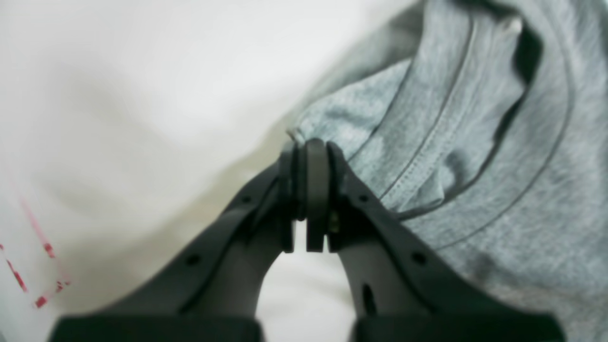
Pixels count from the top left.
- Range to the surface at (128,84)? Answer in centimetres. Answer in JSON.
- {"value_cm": 22.9}
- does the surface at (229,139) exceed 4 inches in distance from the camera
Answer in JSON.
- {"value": true}
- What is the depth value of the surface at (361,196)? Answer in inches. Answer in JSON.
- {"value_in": 3.4}
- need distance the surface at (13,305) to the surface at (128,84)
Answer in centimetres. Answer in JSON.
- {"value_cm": 31.1}
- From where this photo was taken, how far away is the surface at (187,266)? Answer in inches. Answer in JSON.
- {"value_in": 2.4}
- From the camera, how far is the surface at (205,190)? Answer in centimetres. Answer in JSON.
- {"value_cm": 21.6}
